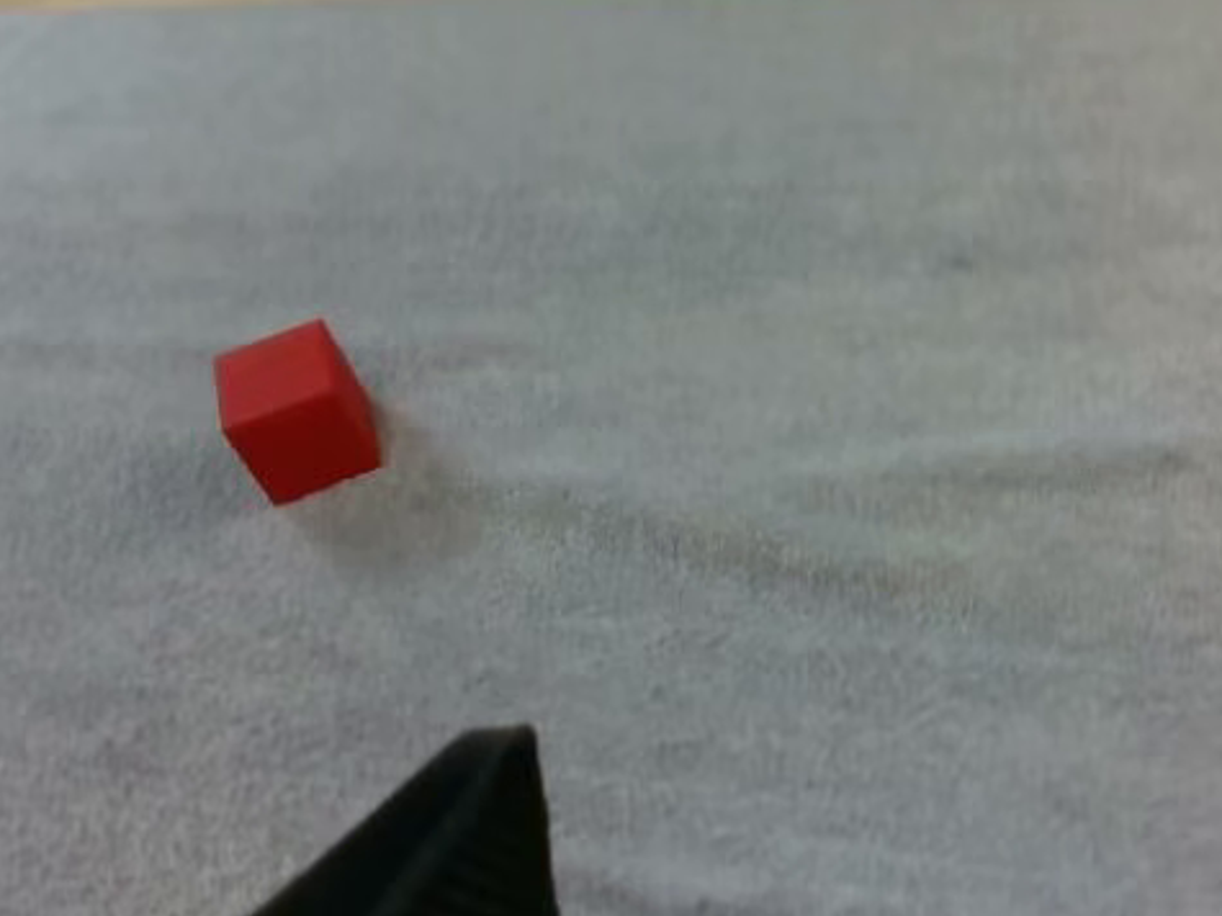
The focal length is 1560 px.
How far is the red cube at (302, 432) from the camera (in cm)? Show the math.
Physical size: about 5.4 cm
Edge pixels: (267, 339), (323, 488)
Size in pixels = sqrt((323 - 267)^2 + (488 - 339)^2) = 159 px
Depth = focal length * physical size / size in pixels = 1560 * 5.4 / 159 = 53.0 cm
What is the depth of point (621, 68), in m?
0.689
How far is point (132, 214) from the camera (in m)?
0.683
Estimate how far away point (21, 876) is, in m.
0.457
